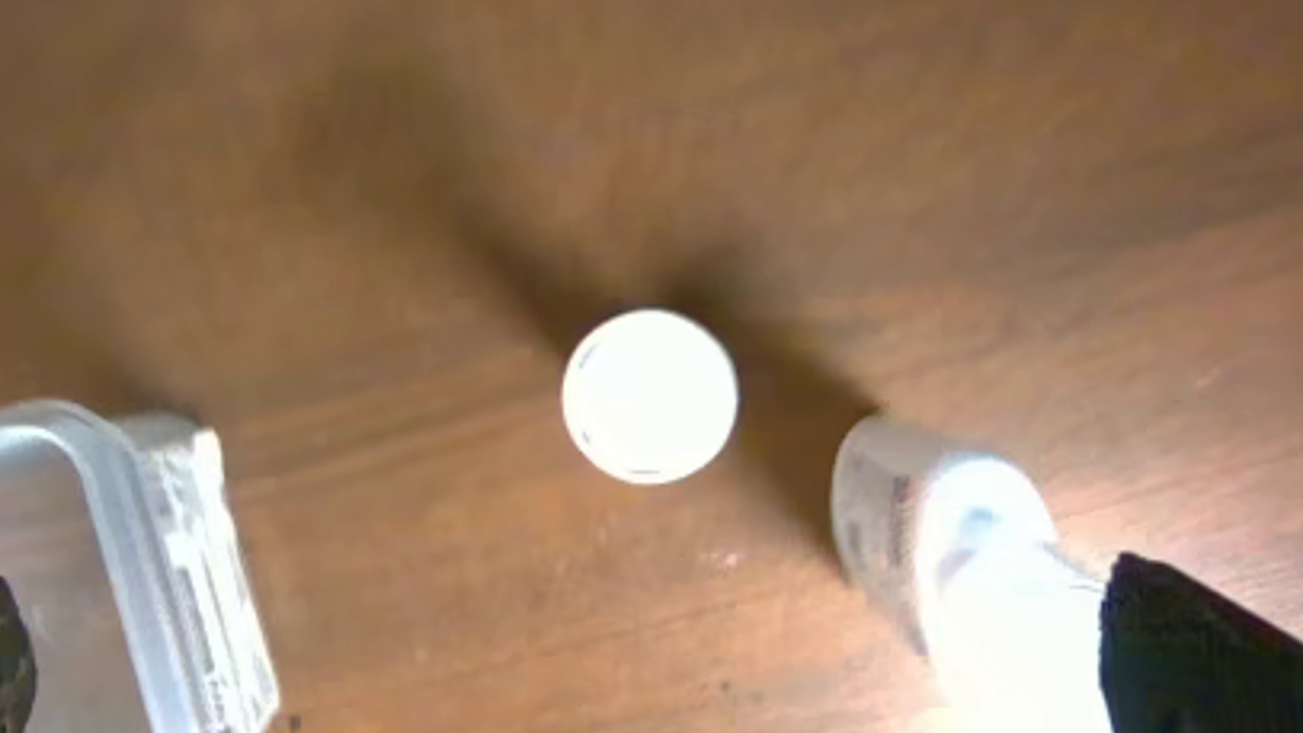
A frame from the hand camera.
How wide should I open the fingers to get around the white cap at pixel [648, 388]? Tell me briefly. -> 35 mm, roughly.
